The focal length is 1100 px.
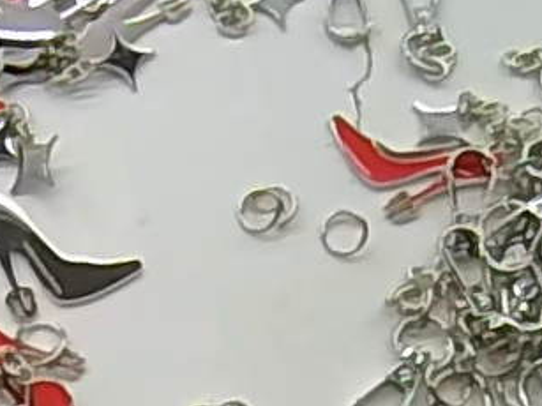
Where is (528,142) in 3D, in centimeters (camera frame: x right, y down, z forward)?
(6.9, -1.6, 30.3)

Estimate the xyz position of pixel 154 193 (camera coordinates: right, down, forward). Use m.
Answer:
(-0.031, -0.003, 0.293)

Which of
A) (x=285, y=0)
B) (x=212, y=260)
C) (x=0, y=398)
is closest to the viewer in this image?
(x=0, y=398)

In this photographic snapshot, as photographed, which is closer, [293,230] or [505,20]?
[293,230]

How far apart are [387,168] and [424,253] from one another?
26mm

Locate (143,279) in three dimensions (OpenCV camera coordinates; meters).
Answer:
(-0.033, 0.020, 0.281)

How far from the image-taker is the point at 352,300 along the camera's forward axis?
0.284m

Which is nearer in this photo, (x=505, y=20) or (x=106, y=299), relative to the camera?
(x=106, y=299)

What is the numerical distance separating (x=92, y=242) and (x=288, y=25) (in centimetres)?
8.8

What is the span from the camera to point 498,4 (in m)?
0.330

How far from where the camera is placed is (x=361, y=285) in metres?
0.287

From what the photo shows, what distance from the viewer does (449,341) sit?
0.919 ft

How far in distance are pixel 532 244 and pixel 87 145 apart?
120 millimetres

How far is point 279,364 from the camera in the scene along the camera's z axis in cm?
27.4

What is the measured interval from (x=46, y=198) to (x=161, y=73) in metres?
0.050

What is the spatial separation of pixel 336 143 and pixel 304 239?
3.0 centimetres

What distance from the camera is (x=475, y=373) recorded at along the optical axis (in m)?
0.278

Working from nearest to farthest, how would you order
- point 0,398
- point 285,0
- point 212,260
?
point 0,398 < point 212,260 < point 285,0

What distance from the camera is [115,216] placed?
288 millimetres

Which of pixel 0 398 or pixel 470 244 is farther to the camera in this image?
pixel 470 244

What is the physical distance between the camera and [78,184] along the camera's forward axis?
0.291 m

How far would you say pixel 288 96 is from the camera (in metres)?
0.311
